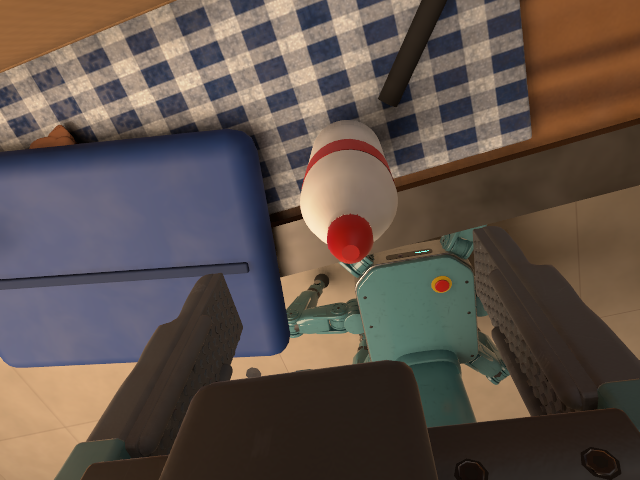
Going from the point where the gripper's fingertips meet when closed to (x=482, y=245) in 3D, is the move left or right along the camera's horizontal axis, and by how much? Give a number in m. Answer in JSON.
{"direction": "right", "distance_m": 0.043}

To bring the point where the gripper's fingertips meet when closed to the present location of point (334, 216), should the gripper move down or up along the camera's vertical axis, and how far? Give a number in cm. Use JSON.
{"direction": "up", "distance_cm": 2.8}

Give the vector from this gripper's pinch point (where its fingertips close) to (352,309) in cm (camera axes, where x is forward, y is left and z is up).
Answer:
(88.6, -7.3, -16.4)

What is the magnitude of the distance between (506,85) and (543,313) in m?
0.247

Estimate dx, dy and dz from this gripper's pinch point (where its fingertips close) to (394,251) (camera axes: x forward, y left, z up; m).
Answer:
(0.826, -0.171, -0.012)

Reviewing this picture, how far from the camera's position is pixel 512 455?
0.199 ft

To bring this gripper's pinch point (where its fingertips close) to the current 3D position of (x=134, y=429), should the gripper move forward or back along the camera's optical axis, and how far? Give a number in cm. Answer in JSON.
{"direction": "back", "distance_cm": 6.2}

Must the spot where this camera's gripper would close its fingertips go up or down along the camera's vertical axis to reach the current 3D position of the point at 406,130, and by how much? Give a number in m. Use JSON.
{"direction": "up", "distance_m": 0.101}

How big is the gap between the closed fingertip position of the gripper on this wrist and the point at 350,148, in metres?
0.101

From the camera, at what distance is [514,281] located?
11.3 centimetres

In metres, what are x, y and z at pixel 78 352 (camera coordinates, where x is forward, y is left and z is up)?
(0.390, 0.234, -0.109)

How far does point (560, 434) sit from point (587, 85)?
1.049 ft

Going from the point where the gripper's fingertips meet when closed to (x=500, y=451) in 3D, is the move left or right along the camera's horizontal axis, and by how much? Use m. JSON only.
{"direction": "right", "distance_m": 0.016}

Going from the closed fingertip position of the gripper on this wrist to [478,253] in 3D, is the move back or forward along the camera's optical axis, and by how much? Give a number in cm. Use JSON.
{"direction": "back", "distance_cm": 1.9}

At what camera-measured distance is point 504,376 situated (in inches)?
43.59

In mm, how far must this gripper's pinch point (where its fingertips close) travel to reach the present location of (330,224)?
44

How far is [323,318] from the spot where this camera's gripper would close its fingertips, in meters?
0.908

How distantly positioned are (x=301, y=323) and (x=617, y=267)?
96.1 centimetres

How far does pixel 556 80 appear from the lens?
297mm

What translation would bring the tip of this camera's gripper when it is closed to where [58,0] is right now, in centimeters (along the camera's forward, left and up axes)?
(3.2, 13.4, 12.9)
